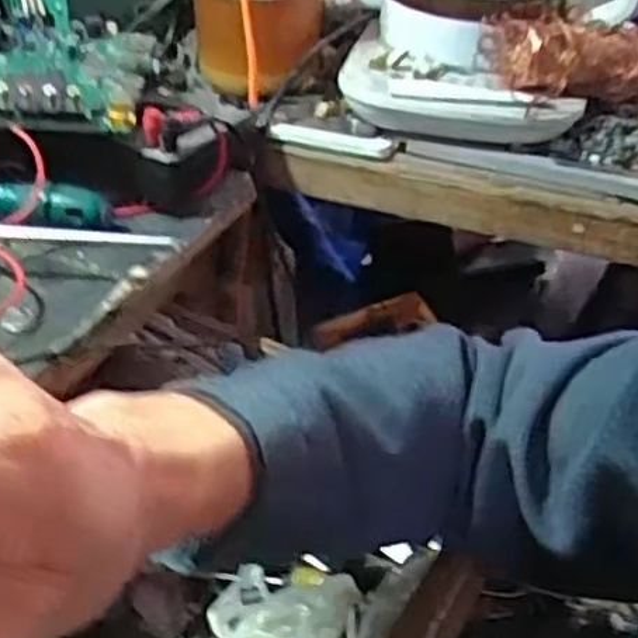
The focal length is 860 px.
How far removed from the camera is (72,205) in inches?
20.97

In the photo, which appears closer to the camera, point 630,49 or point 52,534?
point 52,534

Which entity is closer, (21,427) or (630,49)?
(21,427)

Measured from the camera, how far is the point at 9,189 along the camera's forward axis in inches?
21.26

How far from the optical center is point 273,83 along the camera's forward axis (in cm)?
68.0

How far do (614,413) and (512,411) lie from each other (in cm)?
4.9

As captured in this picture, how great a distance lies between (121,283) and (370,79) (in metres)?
0.238

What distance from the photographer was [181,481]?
0.273 meters

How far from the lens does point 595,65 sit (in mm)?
598

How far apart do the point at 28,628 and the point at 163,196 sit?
0.396 m

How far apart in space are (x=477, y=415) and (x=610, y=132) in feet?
1.024

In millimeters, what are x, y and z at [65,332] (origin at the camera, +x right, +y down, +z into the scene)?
(-138, 8, 467)

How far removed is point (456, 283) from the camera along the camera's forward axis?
1022mm

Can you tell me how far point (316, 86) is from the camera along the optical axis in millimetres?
686

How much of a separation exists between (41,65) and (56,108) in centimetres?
9.8

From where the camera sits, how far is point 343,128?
0.631 metres

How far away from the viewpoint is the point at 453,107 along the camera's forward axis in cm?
59.1

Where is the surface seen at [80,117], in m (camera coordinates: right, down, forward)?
(-0.143, -0.118, 0.534)

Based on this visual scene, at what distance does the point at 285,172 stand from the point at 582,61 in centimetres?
20.9

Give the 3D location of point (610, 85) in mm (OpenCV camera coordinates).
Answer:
(193, -152, 607)
